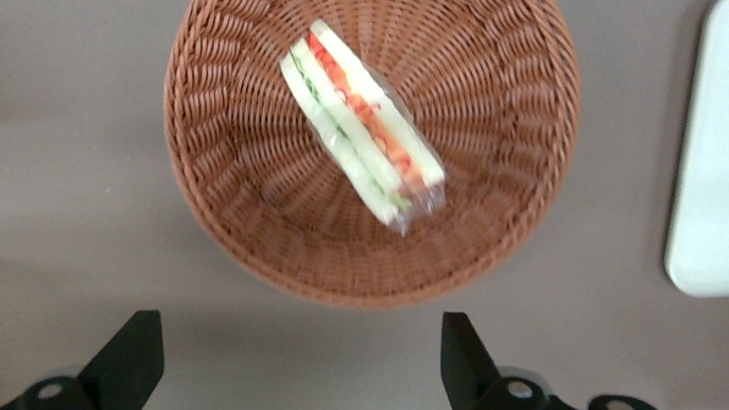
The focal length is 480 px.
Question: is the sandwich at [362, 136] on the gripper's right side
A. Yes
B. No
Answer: A

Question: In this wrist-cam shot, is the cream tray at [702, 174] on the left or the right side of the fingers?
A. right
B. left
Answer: A

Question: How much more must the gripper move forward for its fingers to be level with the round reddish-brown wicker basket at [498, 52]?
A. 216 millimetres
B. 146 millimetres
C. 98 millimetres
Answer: A

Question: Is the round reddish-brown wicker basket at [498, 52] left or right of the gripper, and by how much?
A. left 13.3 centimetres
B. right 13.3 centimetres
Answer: B

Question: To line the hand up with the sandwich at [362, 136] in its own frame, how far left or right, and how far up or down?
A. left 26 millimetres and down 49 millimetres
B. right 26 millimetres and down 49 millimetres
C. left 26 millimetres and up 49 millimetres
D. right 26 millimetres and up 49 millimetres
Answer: D

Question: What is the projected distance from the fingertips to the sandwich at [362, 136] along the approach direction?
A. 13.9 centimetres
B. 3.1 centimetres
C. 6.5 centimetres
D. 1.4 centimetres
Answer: A

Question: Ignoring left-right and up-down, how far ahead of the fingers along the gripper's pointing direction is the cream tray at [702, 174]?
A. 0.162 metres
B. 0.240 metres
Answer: B

